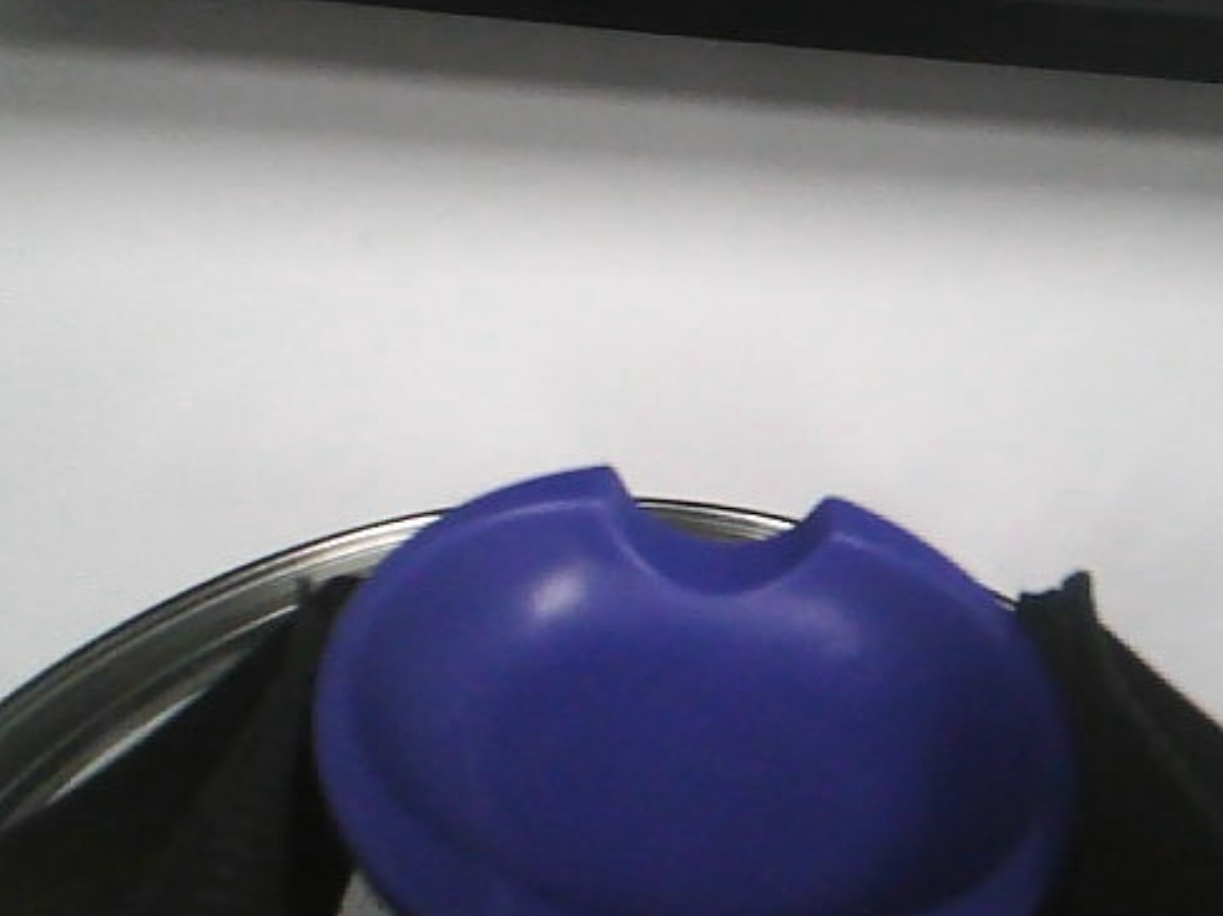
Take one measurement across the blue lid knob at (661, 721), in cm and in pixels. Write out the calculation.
True size ≈ 5.7 cm
Edges: (316, 721), (1062, 721)
Size in pixels = 1062 − 316 = 746 px
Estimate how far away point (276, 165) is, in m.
0.348
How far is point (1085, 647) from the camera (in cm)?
9.8
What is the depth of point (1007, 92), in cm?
39.2
